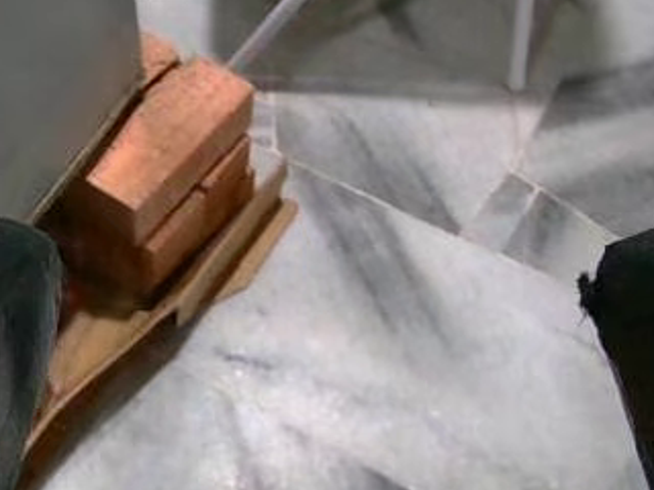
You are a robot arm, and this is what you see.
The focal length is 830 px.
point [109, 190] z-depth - 0.794 meters.
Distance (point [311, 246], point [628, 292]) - 0.919 meters.
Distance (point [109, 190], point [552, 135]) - 0.644 meters.
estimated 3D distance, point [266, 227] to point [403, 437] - 0.298 meters.
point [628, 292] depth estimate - 0.096 meters.
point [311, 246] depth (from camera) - 1.014 meters.
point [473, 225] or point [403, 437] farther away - Point [473, 225].
